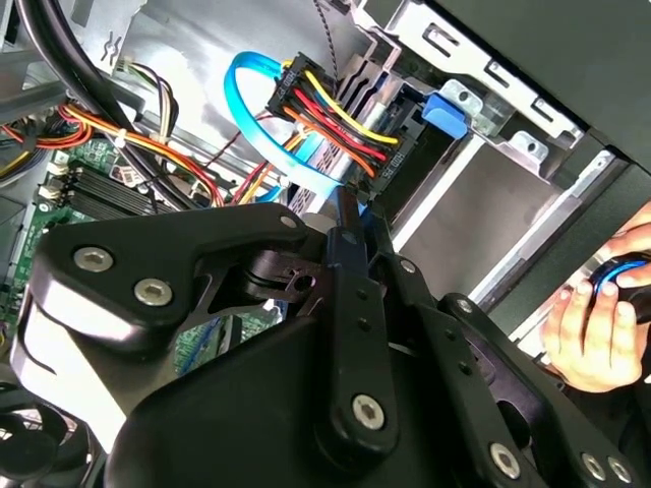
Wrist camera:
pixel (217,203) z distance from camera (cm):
24.5
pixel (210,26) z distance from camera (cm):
26.7
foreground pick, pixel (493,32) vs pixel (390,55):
pixel (493,32)
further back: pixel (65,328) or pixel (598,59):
pixel (598,59)
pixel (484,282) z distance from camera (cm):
17.5
